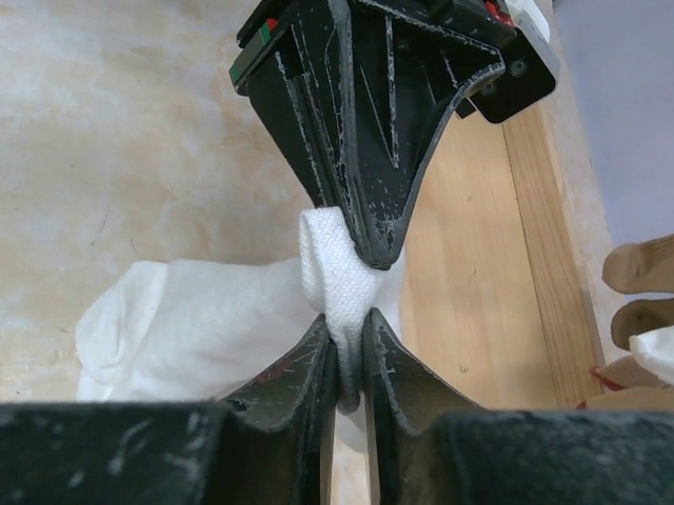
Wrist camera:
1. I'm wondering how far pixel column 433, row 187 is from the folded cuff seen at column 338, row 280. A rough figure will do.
about 30 cm
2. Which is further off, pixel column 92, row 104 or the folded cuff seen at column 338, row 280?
pixel column 92, row 104
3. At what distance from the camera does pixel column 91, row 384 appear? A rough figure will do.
about 24 cm
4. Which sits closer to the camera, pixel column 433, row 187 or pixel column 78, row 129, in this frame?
pixel column 78, row 129
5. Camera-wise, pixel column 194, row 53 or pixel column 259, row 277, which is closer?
pixel column 259, row 277
